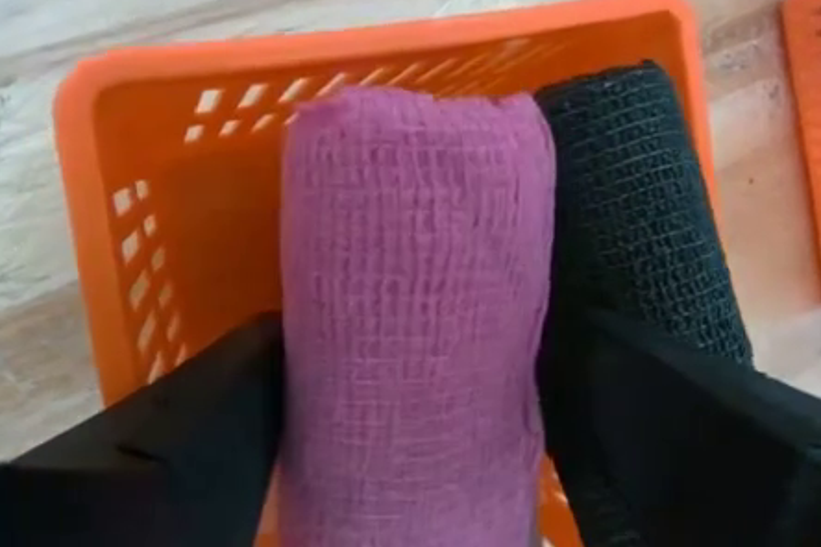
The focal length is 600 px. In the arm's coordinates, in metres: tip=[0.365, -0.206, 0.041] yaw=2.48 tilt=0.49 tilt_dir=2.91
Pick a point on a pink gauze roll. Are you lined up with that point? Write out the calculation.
Pink gauze roll: pixel (411, 309)
Where the gripper would land: (433, 327)
Offset right in the picture ≈ -0.015 m
Offset up in the picture ≈ 0.011 m
Picture right, in the arm's axes = (cos(yaw), sin(yaw)) = (cos(2.48), sin(2.48)) = (-0.789, 0.614)
Picture up, in the arm's axes = (-sin(yaw), cos(yaw)) = (-0.614, -0.789)
Move = offset right × picture right + offset up × picture up = -0.015 × (-0.789, 0.614) + 0.011 × (-0.614, -0.789) = (0.005, -0.018) m
New position = tip + move = (0.365, -0.206) + (0.005, -0.018) = (0.370, -0.224) m
Distance to move = √(0.005² + (-0.018)²) = 0.019 m
Lined up (within 0.02 m)? 0.019 < 0.02, so yes
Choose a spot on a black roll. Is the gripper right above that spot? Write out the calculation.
Black roll: pixel (637, 217)
Where the gripper would land: (433, 327)
Offset right in the picture ≈ 0.032 m
Offset up in the picture ≈ 0.021 m
Picture right, in the arm's axes = (cos(yaw), sin(yaw)) = (cos(2.48), sin(2.48)) = (-0.789, 0.614)
Picture up, in the arm's axes = (-sin(yaw), cos(yaw)) = (-0.614, -0.789)
Move = offset right × picture right + offset up × picture up = 0.032 × (-0.789, 0.614) + 0.021 × (-0.614, -0.789) = (-0.038, 0.003) m
New position = tip + move = (0.365, -0.206) + (-0.038, 0.003) = (0.327, -0.203) m
Distance to move = √((-0.038)² + 0.003²) = 0.038 m
Lined up (within 0.02 m)? 0.038 ≥ 0.02, so no
